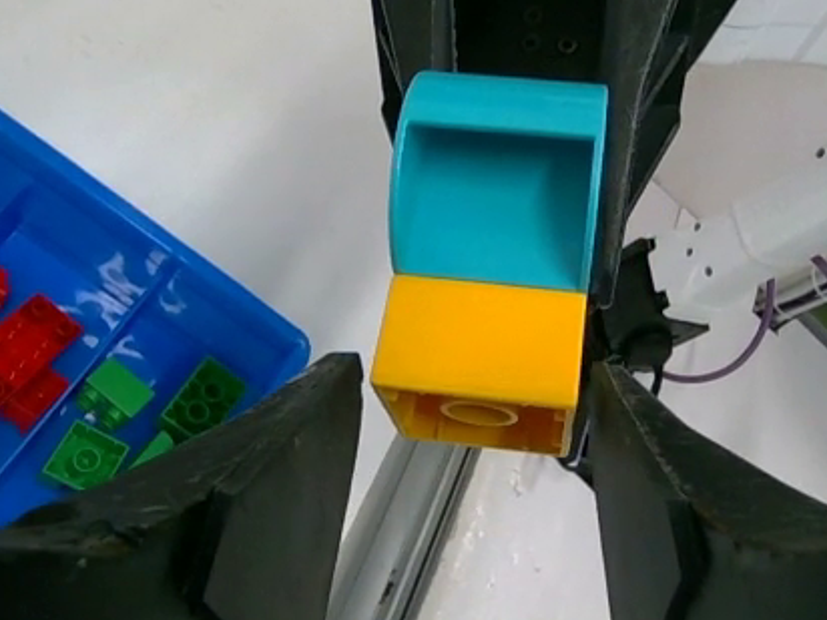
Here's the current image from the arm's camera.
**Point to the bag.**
no bag in this image

**Planning a pinch grasp on the glossy arched teal brick near [498, 183]: how wide is it?**
3.3 cm

**Point to a smooth yellow brick.**
[476, 372]

